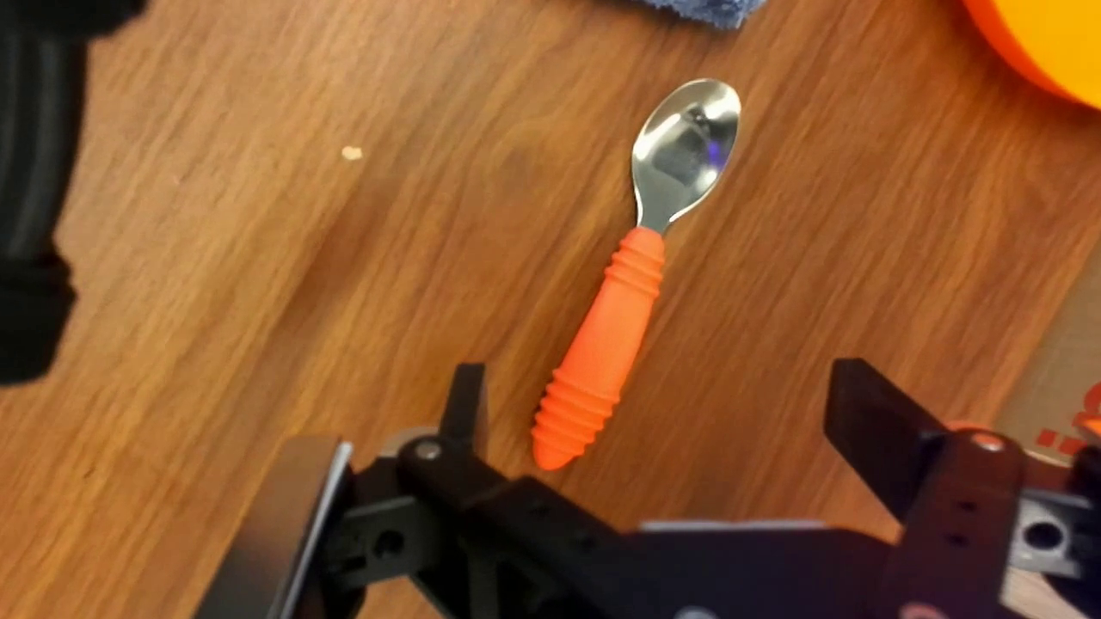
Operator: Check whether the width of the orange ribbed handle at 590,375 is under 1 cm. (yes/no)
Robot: no
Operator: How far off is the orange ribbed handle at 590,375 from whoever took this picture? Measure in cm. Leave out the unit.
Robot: 20.1
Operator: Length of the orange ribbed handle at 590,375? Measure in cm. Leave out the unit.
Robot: 8.5
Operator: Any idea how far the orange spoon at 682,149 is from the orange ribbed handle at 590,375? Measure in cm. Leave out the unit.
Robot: 7.8
